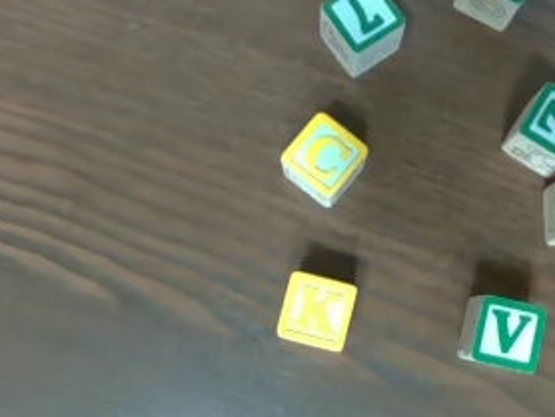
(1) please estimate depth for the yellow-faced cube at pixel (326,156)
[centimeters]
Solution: 29.5cm
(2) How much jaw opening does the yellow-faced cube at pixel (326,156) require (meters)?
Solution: 0.032m
